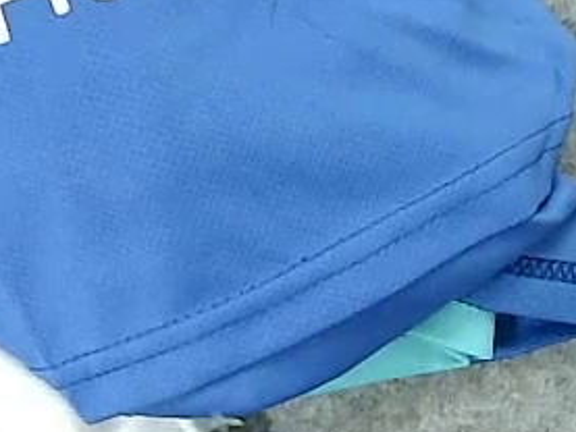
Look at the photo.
If I'm looking through this camera, how far away is the folded blue shirt at 208,104?
a. 44 centimeters
b. 20 centimeters
b. 20 centimeters
What is the true 3D distance from the folded blue shirt at 208,104 to the spot at pixel 304,314?
a. 7 centimeters
b. 10 centimeters
c. 5 centimeters
c. 5 centimeters
Where along the depth axis is the spot at pixel 240,258, counting from the camera?
a. 40 centimeters
b. 21 centimeters
b. 21 centimeters
